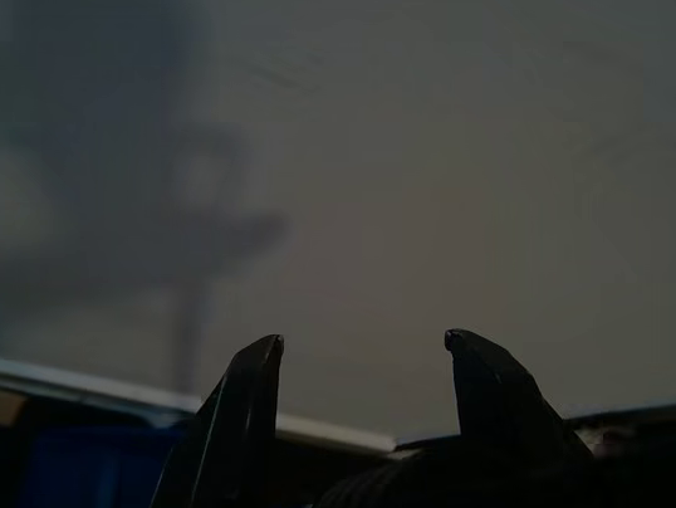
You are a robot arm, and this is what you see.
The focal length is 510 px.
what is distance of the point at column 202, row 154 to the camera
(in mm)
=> It's 216 millimeters away.
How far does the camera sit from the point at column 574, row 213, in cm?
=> Maybe 22.5 centimeters.
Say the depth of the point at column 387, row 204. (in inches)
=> About 9.2 inches.
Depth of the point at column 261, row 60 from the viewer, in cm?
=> Roughly 17.5 centimeters.
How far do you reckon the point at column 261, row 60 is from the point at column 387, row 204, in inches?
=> approx 3.4 inches
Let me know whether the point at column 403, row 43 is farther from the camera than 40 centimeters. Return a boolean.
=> False
